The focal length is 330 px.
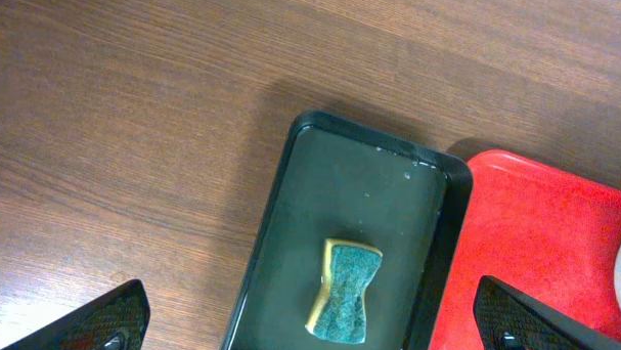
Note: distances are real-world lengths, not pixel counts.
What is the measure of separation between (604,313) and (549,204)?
140mm

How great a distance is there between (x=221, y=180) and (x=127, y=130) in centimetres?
10.6

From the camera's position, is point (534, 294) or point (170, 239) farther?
point (534, 294)

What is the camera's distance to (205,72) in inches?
13.62

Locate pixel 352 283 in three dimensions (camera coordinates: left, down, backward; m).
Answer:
(-0.040, 0.103, -0.312)

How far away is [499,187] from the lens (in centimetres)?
36.8

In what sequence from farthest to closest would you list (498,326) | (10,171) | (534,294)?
(534,294), (10,171), (498,326)

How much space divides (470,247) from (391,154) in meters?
0.134

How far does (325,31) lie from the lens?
0.364 m

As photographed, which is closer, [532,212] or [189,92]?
[189,92]

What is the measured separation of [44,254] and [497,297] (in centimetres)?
38.3

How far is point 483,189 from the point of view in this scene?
365 millimetres

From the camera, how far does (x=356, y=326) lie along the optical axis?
312 millimetres

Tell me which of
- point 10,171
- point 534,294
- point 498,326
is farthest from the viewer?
point 534,294

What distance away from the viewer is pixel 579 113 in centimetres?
39.0

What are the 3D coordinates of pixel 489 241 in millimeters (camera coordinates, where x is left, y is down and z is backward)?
(-198, 73, -362)

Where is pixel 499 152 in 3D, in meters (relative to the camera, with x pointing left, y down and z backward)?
(-0.205, -0.024, -0.356)

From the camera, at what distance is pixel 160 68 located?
0.341 meters

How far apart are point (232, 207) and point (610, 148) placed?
0.447m

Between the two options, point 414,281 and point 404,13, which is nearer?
point 414,281

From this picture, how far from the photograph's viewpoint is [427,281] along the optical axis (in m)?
0.342

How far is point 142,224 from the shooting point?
327mm

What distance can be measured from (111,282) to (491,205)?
1.324 feet
